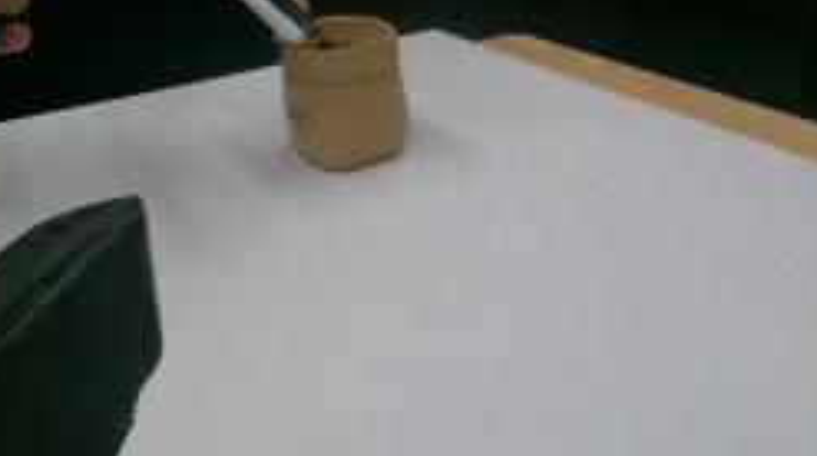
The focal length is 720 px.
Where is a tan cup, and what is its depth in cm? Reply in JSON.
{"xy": [342, 80], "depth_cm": 41.5}
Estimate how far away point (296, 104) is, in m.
0.433
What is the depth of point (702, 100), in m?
0.572
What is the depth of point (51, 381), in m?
0.066
